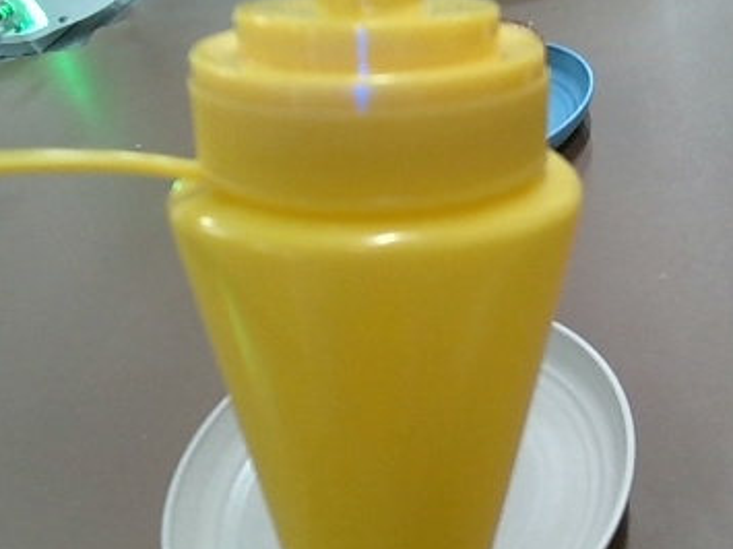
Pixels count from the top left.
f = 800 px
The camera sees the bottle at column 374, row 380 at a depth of 8 cm.
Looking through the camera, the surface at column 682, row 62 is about 58 cm away.
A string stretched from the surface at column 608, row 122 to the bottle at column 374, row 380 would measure 50 cm.
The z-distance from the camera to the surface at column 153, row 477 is 40 cm.
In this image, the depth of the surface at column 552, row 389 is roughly 35 cm.
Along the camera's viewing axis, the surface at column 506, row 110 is 8 cm out.
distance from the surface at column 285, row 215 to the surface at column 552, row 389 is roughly 29 cm
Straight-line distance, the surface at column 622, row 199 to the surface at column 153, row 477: 30 cm.
